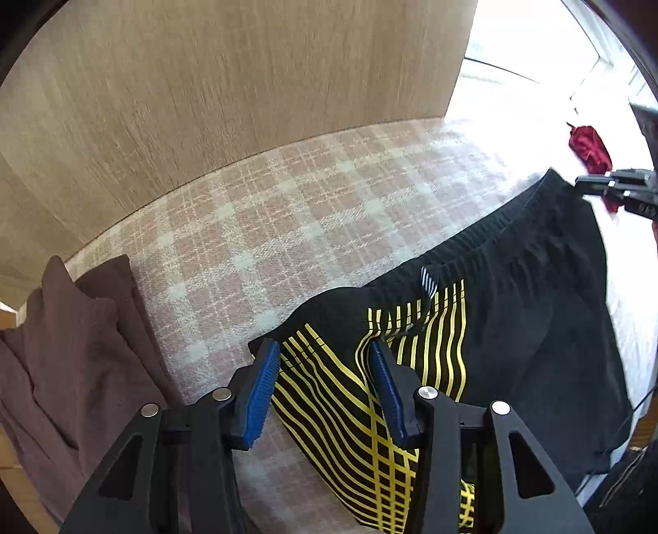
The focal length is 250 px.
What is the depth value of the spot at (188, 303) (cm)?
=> ~12.0 cm.
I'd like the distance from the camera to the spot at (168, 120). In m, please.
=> ~0.100 m.
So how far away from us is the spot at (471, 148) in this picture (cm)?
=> ~17.2 cm.
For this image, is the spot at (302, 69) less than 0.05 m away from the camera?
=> No.
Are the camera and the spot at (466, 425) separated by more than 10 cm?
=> No.
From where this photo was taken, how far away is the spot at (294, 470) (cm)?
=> ~9.9 cm.
